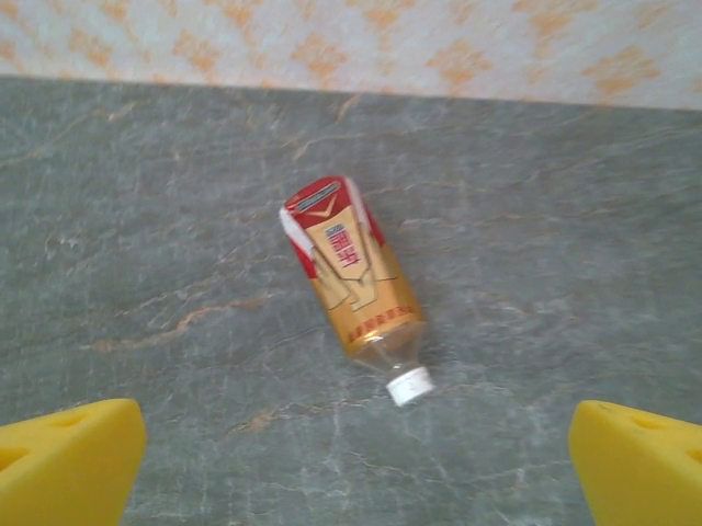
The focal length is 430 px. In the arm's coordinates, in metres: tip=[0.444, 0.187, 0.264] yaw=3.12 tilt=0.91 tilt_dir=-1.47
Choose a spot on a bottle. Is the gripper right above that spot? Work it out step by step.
Bottle: pixel (353, 281)
Going straight down, the gripper lands at: (409, 450)
Error right in the image ~ -0.030 m
Error up in the image ~ 0.109 m
Image right, in the arm's axes = (cos(yaw), sin(yaw)) = (cos(3.12), sin(3.12)) = (-1.000, 0.022)
Image up, in the arm's axes = (-sin(yaw), cos(yaw)) = (-0.022, -1.000)
Move = error right * image right + error up * image up = -0.030 * (-1.000, 0.022) + 0.109 * (-0.022, -1.000) = (0.028, -0.110) m
Target = tip + move = (0.444, 0.187) + (0.028, -0.110) = (0.472, 0.077) m
Distance to move = sqrt(0.028**2 + (-0.110)**2) = 0.114 m
Lined up (within 0.02 m)? 0.114 >= 0.02, so no
